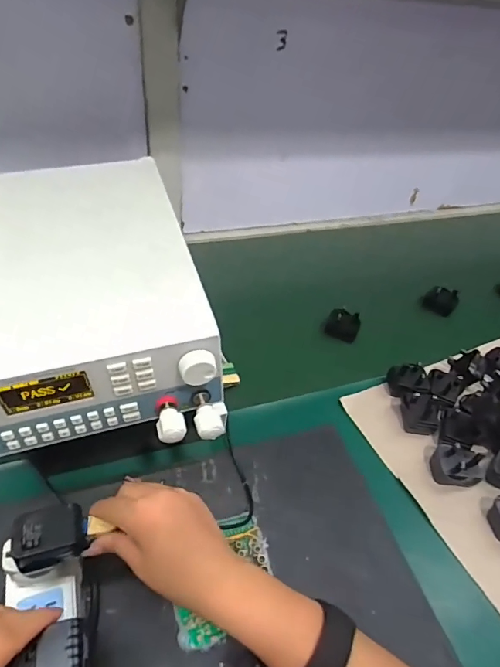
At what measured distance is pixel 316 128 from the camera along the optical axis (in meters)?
0.945

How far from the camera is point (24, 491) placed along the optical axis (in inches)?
17.39

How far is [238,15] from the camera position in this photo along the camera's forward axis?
0.771 metres

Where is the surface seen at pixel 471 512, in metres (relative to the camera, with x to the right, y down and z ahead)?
(0.250, 0.202, 0.487)

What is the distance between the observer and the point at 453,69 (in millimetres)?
883

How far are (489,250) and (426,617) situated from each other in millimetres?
715

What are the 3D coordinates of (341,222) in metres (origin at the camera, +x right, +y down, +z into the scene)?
(0.209, -0.249, 0.996)

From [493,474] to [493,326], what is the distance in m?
0.388

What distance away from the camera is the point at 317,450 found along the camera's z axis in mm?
509

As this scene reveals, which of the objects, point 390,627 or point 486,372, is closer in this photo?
point 390,627

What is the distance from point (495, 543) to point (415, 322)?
52.9 cm

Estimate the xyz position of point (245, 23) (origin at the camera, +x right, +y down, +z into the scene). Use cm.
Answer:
(-0.8, -54.5, 78.4)

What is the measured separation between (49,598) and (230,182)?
84.3cm

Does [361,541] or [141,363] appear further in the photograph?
[361,541]

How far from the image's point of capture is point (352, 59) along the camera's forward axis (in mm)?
863

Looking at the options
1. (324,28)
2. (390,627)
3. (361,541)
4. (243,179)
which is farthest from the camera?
(243,179)

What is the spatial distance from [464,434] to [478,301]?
0.405 metres

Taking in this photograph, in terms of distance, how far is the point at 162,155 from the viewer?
73.1 centimetres

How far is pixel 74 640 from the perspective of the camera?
288mm

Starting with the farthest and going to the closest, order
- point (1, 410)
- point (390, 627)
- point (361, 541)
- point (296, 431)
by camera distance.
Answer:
point (296, 431) > point (361, 541) > point (390, 627) > point (1, 410)

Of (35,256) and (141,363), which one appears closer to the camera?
(141,363)

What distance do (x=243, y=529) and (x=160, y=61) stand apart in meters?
0.629

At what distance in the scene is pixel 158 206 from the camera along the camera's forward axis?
508 mm
